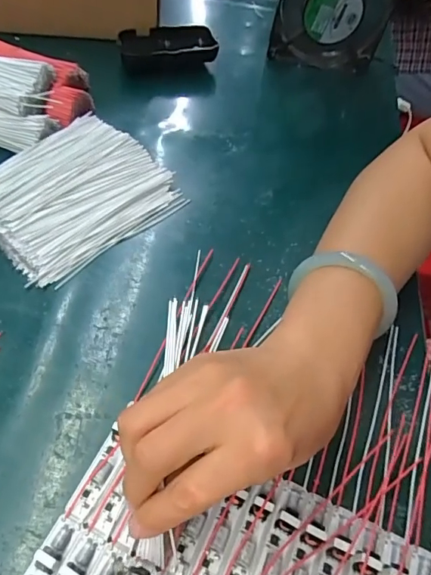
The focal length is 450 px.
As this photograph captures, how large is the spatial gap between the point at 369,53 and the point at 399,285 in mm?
345

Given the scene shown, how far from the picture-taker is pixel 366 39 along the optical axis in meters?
0.53

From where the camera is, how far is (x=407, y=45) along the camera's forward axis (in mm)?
891

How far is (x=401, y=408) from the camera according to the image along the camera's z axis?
308 millimetres

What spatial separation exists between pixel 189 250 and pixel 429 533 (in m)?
0.25

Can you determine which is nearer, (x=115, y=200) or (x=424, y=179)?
(x=424, y=179)

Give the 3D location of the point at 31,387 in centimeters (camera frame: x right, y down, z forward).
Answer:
(-12.0, 6.5, 27.9)

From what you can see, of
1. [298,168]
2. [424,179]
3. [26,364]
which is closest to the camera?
[26,364]

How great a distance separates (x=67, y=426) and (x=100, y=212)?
18.0 cm

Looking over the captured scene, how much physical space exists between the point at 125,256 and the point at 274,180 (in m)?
0.17

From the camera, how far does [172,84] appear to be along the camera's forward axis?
1.696ft

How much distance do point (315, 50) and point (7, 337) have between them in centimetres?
47.8

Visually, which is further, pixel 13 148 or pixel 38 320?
pixel 13 148

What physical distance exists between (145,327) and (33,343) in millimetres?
78

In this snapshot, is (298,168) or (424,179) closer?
(424,179)

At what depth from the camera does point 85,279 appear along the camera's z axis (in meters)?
0.34

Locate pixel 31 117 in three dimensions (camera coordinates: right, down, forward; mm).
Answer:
(-167, -152, 396)

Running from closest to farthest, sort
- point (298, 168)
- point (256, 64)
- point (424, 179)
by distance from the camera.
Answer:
point (424, 179) < point (298, 168) < point (256, 64)

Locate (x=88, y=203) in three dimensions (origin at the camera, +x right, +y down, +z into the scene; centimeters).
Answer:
(-10.7, -7.0, 37.0)

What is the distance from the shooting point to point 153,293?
33.5 cm

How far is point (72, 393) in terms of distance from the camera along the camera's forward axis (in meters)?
0.28

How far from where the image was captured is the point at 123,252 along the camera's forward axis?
13.97 inches

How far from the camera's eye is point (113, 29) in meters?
0.61
